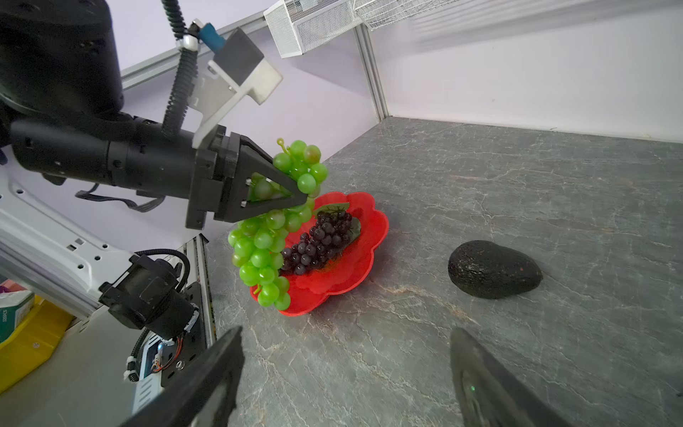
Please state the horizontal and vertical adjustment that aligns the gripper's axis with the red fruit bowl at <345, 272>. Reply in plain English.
In gripper coordinates, pointing the fingers straight at the red fruit bowl at <345, 272> calls for a shift of 0.4 centimetres to the right and 18.8 centimetres down.

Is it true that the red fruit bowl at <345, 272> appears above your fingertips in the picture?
Yes.

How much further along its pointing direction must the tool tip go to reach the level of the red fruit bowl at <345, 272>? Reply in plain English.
The approach depth from the fingertips to the red fruit bowl at <345, 272> is about 25.1 centimetres.

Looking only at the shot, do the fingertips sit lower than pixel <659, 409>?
No.

